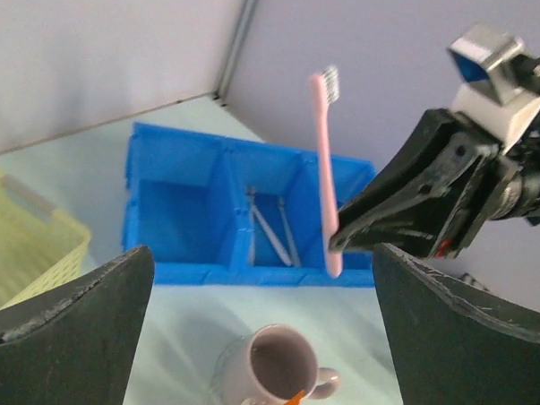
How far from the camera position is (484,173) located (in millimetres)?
259

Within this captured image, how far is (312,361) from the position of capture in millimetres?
458

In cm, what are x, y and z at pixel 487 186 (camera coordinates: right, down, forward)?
(14.7, -1.1, 26.1)

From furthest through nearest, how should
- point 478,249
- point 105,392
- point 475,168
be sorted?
point 478,249, point 475,168, point 105,392

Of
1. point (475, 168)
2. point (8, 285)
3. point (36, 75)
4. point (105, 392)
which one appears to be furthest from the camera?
point (36, 75)

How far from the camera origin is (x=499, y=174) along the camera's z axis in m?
0.25

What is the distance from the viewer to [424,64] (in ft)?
2.34

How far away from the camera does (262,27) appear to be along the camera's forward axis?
872 millimetres

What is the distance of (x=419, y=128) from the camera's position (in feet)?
0.95

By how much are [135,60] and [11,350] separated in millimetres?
749

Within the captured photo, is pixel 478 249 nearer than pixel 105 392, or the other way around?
pixel 105 392

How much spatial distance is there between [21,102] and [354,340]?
64.2 cm

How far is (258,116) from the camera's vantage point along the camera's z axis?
3.228 ft

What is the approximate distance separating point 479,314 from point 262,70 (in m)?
0.91

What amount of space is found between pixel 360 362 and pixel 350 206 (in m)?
0.38

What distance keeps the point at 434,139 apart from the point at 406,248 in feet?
0.28

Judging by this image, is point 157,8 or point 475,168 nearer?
point 475,168

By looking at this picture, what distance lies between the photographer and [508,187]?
0.918 feet

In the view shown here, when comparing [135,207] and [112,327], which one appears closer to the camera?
[112,327]

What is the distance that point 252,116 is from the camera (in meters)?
0.99

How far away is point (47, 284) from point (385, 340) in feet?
1.65

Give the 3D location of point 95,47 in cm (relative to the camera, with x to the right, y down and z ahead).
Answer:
(-29.1, -25.9, 63.5)

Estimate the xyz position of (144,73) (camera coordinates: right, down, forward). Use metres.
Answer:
(-0.249, -0.256, 0.759)
